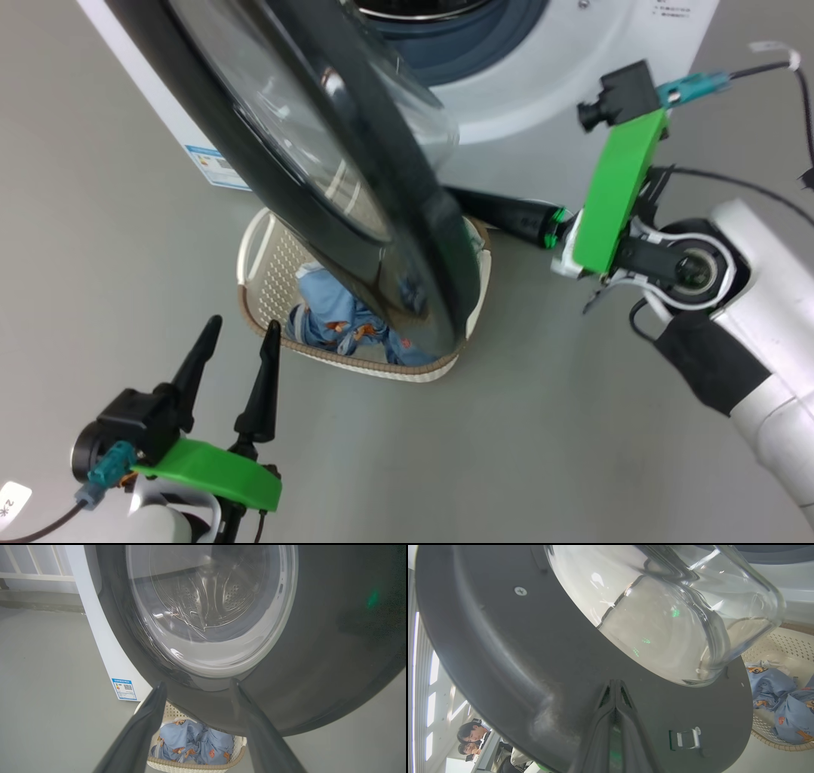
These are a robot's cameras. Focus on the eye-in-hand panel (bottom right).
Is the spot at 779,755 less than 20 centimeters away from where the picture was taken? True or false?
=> False
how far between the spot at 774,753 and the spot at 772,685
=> Approximately 17.0 centimeters
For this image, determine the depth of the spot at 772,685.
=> Approximately 32.6 centimeters
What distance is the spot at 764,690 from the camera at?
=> Approximately 34.0 centimeters
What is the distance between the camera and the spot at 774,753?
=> Approximately 34.2 centimeters
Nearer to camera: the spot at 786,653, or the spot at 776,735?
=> The spot at 776,735
